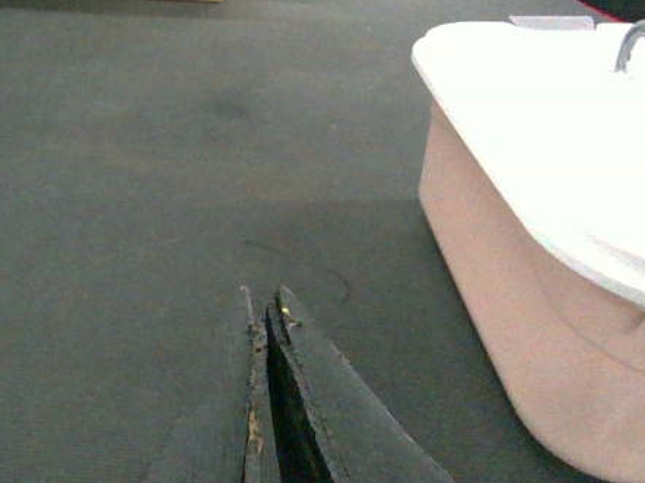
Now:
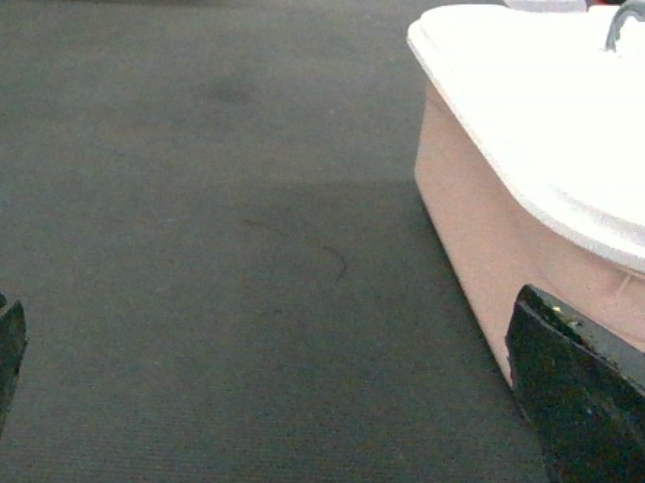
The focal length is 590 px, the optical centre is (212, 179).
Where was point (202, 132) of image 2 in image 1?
[202, 148]
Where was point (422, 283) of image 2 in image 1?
[428, 309]
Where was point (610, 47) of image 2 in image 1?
[620, 68]
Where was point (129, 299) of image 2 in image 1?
[127, 325]
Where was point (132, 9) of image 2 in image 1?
[131, 20]
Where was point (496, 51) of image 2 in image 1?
[504, 73]
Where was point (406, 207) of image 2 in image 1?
[410, 228]
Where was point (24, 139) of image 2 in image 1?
[21, 155]
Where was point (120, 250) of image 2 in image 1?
[118, 272]
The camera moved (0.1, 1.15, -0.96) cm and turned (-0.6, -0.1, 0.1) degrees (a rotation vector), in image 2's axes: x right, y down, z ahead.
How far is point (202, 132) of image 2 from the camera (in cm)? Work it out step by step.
In image 1: (202, 148)
Lens distortion: small
With the camera's turn undone = (202, 148) rotated by (0.6, 0.1, -0.1) degrees = (203, 142)
Shift in y = 142 - 132 = 10 px
Pixels from centre = 142 - 179 = -37 px
Depth = (focal length · move down - pixels from centre · move ahead) / shift = (590 · 1.15 - (-37) · (-0.96)) / 10 = (678.5 - 35.52) / 10 = 642.98 / 10 = 64.3 cm
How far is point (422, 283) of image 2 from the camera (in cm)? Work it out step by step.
In image 1: (428, 309)
Lens distortion: small
With the camera's turn undone = (428, 309) rotated by (0.6, 0.1, -0.1) degrees = (429, 302)
Shift in y = 302 - 283 = 19 px
Pixels from centre = 302 - 179 = 123 px
Depth = (focal length · move down - pixels from centre · move ahead) / shift = (590 · 1.15 - 123 · (-0.96)) / 19 = (678.5 - (-118.08)) / 19 = 796.58 / 19 = 41.9 cm
